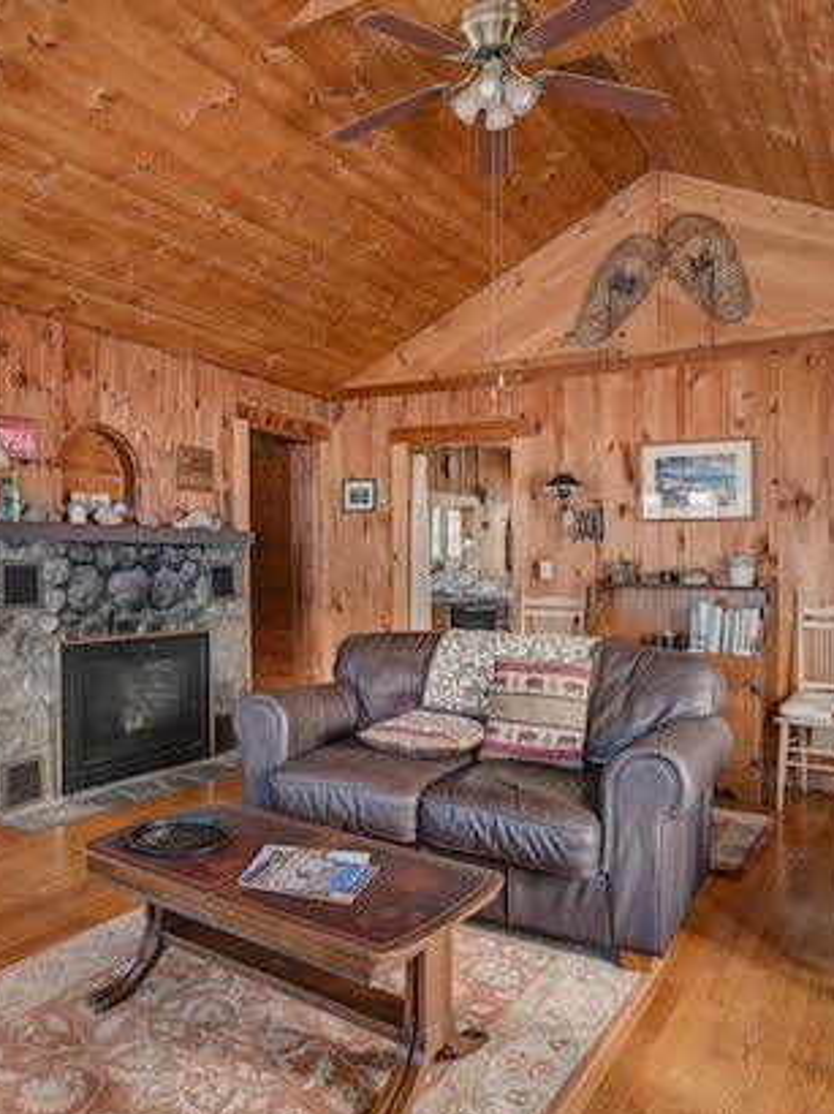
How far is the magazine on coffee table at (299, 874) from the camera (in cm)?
216.2
